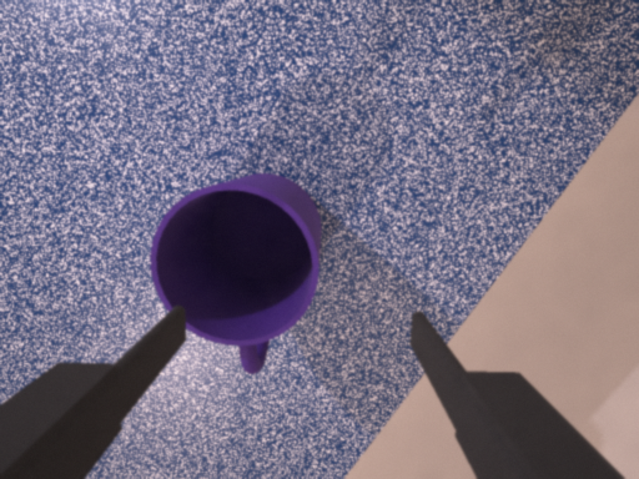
The additional distance from the camera to pixel [634, 237], beyond the mug located at [240, 261], is 35 cm.
Of the two, pixel [263, 192] and pixel [105, 60], the farther is pixel [105, 60].
The z-distance from the camera to pixel [547, 107] is 26 cm.
Pixel [142, 136] appears at a camera distance of 27 cm.
In this image, the depth of pixel [170, 90] is roughly 26 cm.
Pixel [390, 363] is at a depth of 30 cm.
Measured in 3D, the distance from pixel [105, 60] to pixel [263, 192] is 18 cm.
